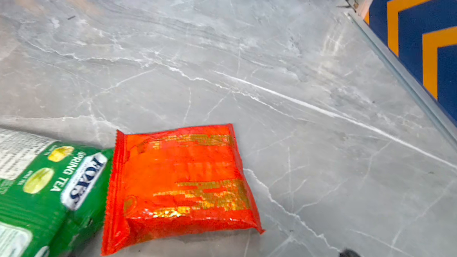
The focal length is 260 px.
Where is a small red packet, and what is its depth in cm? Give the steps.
Pixel: (181, 185)
Edge pixels: (108, 194), (243, 174)
Size in pixels = √((243 - 108)² + (194 - 174)²) = 136 px
Physical size ≈ 9.2 cm
Distance = focal length × physical size / size in pixels = 260 × 9.2 / 136 = 17.6 cm
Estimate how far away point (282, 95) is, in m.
0.260
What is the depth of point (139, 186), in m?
0.171
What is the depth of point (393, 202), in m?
0.192
